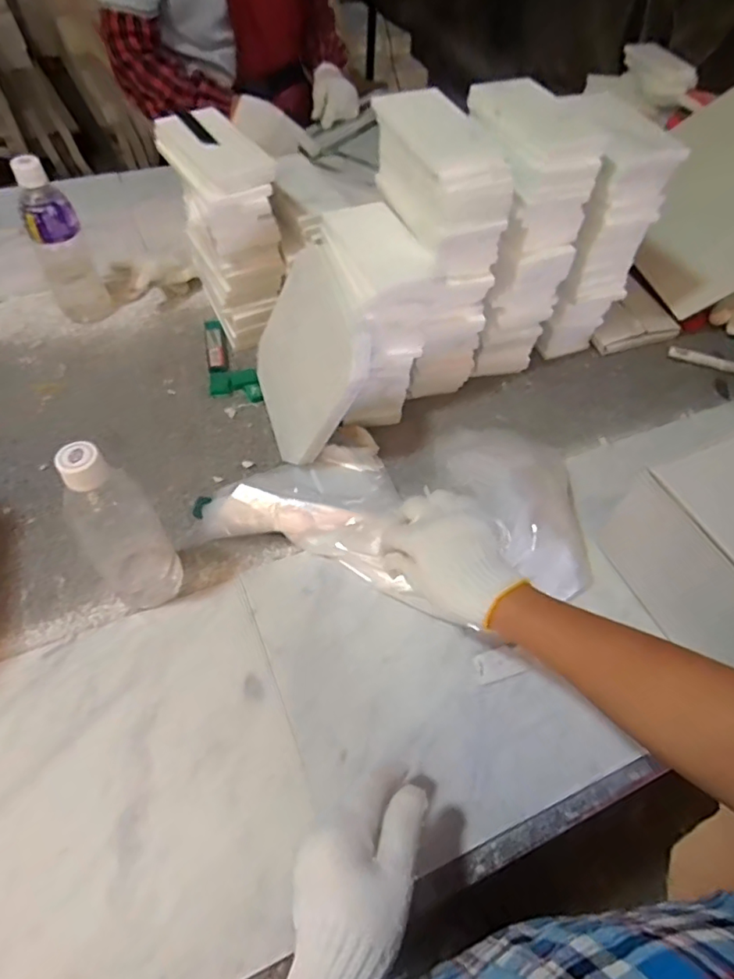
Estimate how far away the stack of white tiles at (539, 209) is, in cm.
70.4
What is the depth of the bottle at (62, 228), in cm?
73.2
